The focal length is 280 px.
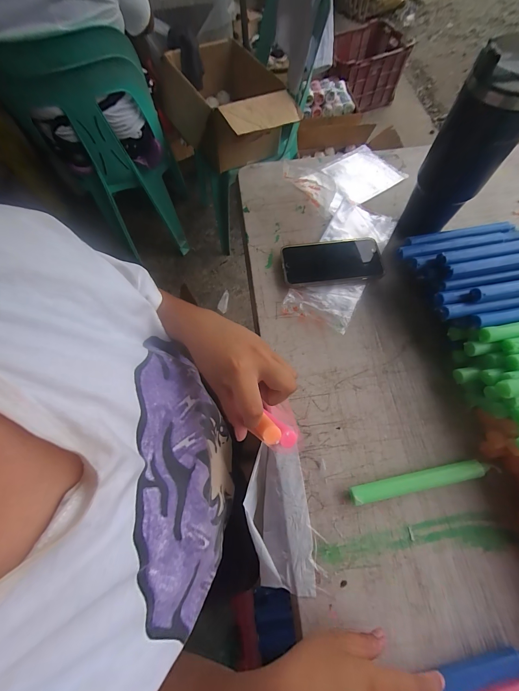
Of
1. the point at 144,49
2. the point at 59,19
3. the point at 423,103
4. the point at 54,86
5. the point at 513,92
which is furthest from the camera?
the point at 423,103

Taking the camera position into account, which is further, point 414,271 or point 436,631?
point 414,271

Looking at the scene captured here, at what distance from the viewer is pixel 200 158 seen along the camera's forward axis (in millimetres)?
1294

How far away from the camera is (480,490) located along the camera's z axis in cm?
33.4

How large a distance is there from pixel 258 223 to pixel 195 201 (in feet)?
3.810

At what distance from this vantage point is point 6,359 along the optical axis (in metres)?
0.170

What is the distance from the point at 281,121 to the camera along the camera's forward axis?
806mm

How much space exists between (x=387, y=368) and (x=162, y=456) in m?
0.309

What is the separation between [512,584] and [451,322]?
29.3 centimetres

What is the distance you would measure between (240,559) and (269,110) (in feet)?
3.889

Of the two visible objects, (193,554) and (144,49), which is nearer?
(193,554)

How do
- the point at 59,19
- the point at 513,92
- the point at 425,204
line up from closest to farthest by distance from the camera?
the point at 513,92 → the point at 425,204 → the point at 59,19

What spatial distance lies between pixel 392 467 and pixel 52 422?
0.354m

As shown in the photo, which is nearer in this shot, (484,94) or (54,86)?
(484,94)

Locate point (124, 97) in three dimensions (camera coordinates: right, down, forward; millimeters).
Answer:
(-379, -699, 759)

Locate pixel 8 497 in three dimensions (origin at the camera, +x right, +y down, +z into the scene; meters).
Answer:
(-0.139, 0.084, 0.156)

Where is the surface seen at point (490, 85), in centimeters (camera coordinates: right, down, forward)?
(24.0, -27.2, 28.3)

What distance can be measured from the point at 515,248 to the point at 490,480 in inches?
11.83

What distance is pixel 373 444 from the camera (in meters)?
0.358

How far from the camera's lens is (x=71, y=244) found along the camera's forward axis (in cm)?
22.7

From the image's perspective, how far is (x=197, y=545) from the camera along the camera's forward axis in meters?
0.254

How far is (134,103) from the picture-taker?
2.584 ft

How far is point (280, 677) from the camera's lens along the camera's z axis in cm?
22.8
